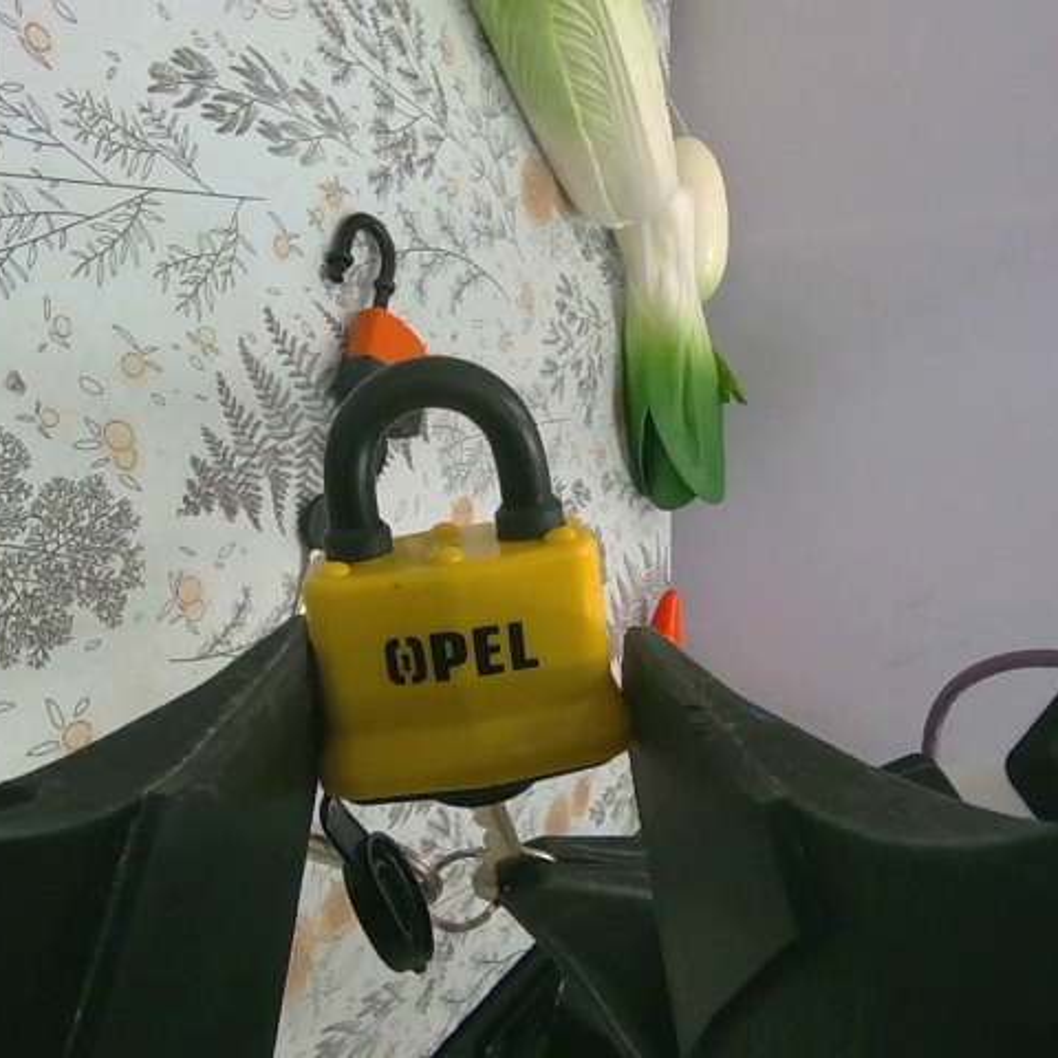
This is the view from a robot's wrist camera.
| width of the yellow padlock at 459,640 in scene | 1.7 inches. |
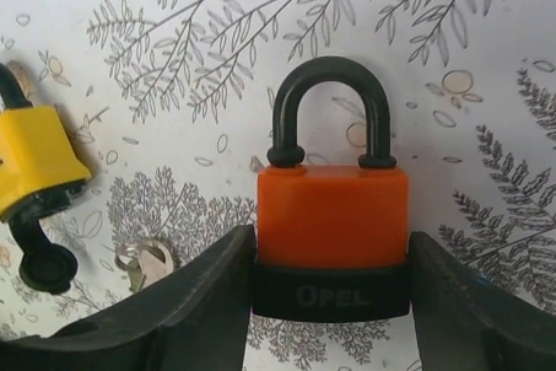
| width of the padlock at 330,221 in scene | 1.6 inches. |
